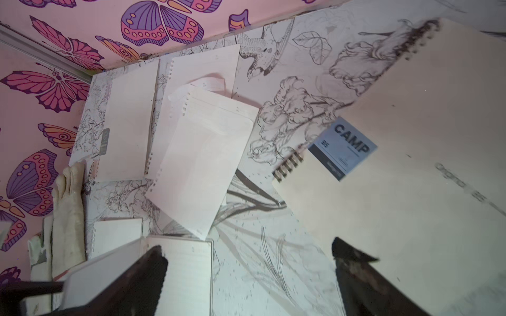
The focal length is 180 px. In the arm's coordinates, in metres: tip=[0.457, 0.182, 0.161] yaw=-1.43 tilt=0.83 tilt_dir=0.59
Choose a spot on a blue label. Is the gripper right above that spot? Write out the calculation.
Blue label: at (341, 147)
Spot straight below the gripper: (300, 228)
Error right in the picture ≈ 0.057 m
Error up in the picture ≈ 0.092 m
Picture right, in the arm's axes = (cos(yaw), sin(yaw)) = (cos(-1.43), sin(-1.43)) = (0.140, -0.990)
Picture up, in the arm's axes = (-sin(yaw), cos(yaw)) = (0.990, 0.140)
Move = error right × picture right + error up × picture up = 0.057 × (0.140, -0.990) + 0.092 × (0.990, 0.140) = (0.099, -0.044) m
Target = tip + move = (0.457, 0.182) + (0.099, -0.044) = (0.556, 0.138) m
Length of the move = √(0.099² + (-0.044)²) = 0.108 m
Lined up (within 0.02 m)? 0.108 ≥ 0.02, so no
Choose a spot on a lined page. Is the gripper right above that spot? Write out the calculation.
Lined page: at (185, 295)
Spot straight below the gripper: (300, 228)
Error right in the picture ≈ -0.181 m
Error up in the picture ≈ -0.101 m
Picture right, in the arm's axes = (cos(yaw), sin(yaw)) = (cos(-1.43), sin(-1.43)) = (0.140, -0.990)
Picture up, in the arm's axes = (-sin(yaw), cos(yaw)) = (0.990, 0.140)
Move = error right × picture right + error up × picture up = -0.181 × (0.140, -0.990) + (-0.101) × (0.990, 0.140) = (-0.125, 0.165) m
Target = tip + move = (0.457, 0.182) + (-0.125, 0.165) = (0.332, 0.347) m
Length of the move = √((-0.125)² + 0.165²) = 0.207 m
Lined up (within 0.02 m)? 0.207 ≥ 0.02, so no
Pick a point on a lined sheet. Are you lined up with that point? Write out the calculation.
Lined sheet: at (122, 165)
Spot straight below the gripper: (300, 228)
Error right in the picture ≈ -0.377 m
Error up in the picture ≈ 0.106 m
Picture right, in the arm's axes = (cos(yaw), sin(yaw)) = (cos(-1.43), sin(-1.43)) = (0.140, -0.990)
Picture up, in the arm's axes = (-sin(yaw), cos(yaw)) = (0.990, 0.140)
Move = error right × picture right + error up × picture up = -0.377 × (0.140, -0.990) + 0.106 × (0.990, 0.140) = (0.052, 0.388) m
Target = tip + move = (0.457, 0.182) + (0.052, 0.388) = (0.509, 0.570) m
Length of the move = √(0.052² + 0.388²) = 0.391 m
Lined up (within 0.02 m)? 0.391 ≥ 0.02, so no
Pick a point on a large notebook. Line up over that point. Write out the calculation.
Large notebook: at (187, 191)
Spot straight below the gripper: (300, 228)
Error right in the picture ≈ -0.190 m
Error up in the picture ≈ 0.048 m
Picture right, in the arm's axes = (cos(yaw), sin(yaw)) = (cos(-1.43), sin(-1.43)) = (0.140, -0.990)
Picture up, in the arm's axes = (-sin(yaw), cos(yaw)) = (0.990, 0.140)
Move = error right × picture right + error up × picture up = -0.190 × (0.140, -0.990) + 0.048 × (0.990, 0.140) = (0.021, 0.195) m
Target = tip + move = (0.457, 0.182) + (0.021, 0.195) = (0.478, 0.377) m
Length of the move = √(0.021² + 0.195²) = 0.196 m
Lined up before moving (within 0.02 m)? 0.196 ≥ 0.02, so no
